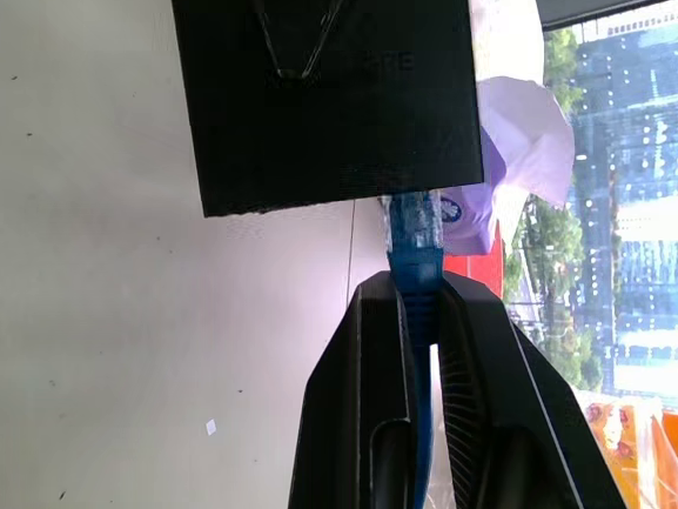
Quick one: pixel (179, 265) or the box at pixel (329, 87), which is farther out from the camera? Pixel (179, 265)
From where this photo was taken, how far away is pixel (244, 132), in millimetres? 80 mm
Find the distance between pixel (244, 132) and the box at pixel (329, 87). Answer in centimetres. 1.6 cm
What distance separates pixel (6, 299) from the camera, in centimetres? 12.7 cm
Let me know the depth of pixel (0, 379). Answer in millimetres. 124 mm
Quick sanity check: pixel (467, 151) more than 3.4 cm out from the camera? Yep
